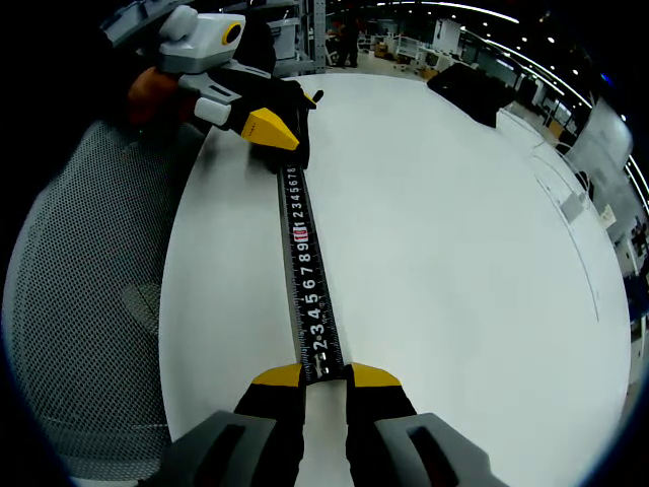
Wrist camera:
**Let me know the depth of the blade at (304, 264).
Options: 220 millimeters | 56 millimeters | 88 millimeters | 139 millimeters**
139 millimeters

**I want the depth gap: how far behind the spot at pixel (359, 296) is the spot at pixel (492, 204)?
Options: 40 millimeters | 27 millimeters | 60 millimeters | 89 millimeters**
40 millimeters

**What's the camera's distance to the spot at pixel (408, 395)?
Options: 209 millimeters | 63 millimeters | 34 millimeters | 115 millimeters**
115 millimeters

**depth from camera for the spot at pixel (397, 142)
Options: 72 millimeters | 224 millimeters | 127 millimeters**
224 millimeters

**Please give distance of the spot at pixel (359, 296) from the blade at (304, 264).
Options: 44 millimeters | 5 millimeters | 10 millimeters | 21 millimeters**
44 millimeters

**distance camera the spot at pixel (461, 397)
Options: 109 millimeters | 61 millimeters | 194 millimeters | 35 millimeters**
109 millimeters

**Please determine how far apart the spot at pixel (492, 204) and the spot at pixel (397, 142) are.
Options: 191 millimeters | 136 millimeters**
136 millimeters

